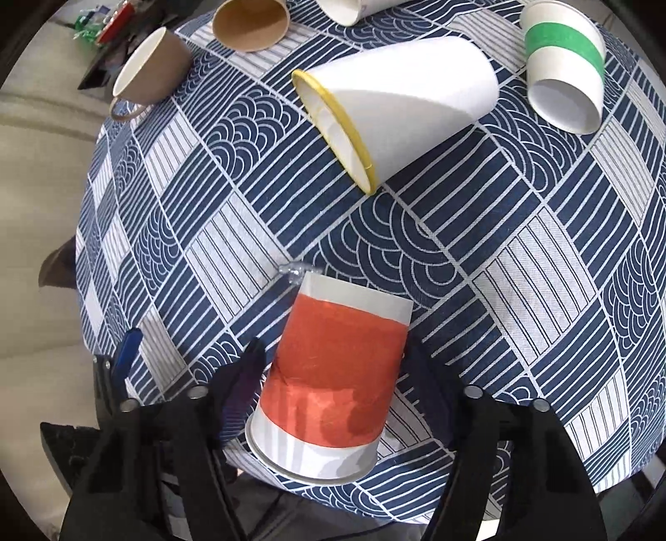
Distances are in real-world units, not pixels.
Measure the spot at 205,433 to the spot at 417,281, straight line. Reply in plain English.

The segment joining the spot at 205,433 and the spot at 417,281 has a length of 12.6 cm.

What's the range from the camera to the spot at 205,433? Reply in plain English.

The distance from the camera to the spot at 205,433 is 5.7 cm.

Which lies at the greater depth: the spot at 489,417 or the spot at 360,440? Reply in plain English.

When the spot at 489,417 and the spot at 360,440 are compared by camera distance, the farther is the spot at 360,440.

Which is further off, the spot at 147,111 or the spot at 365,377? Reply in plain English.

Of the spot at 147,111 and the spot at 365,377, the one with the larger depth is the spot at 147,111.

